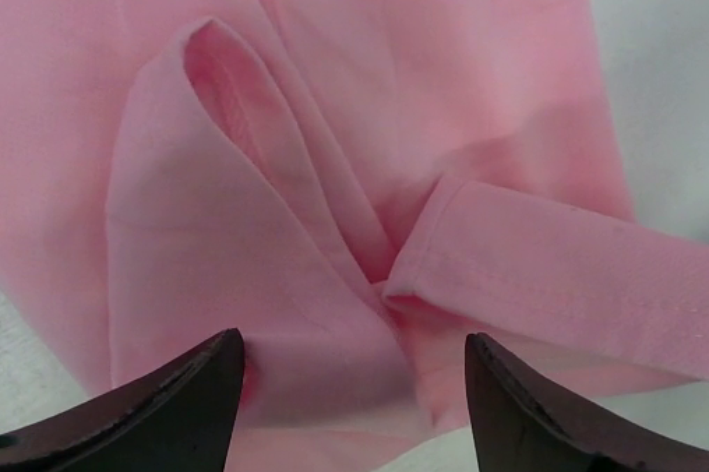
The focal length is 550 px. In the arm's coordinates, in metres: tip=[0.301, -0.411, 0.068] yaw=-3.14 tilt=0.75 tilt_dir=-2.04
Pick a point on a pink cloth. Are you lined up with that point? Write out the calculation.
Pink cloth: at (335, 147)
Going straight down, the gripper lands at: (339, 326)
Offset right in the image ≈ 0.007 m
Offset up in the image ≈ 0.051 m
Image right, in the arm's axes = (cos(yaw), sin(yaw)) = (cos(-3.14), sin(-3.14)) = (-1.000, -0.002)
Image up, in the arm's axes = (-sin(yaw), cos(yaw)) = (0.002, -1.000)
Move = offset right × image right + offset up × image up = 0.007 × (-1.000, -0.002) + 0.051 × (0.002, -1.000) = (-0.007, -0.051) m
New position = tip + move = (0.301, -0.411) + (-0.007, -0.051) = (0.294, -0.462) m
Length of the move = √((-0.007)² + (-0.051)²) = 0.051 m
Lined up (within 0.02 m)? 0.051 ≥ 0.02, so no
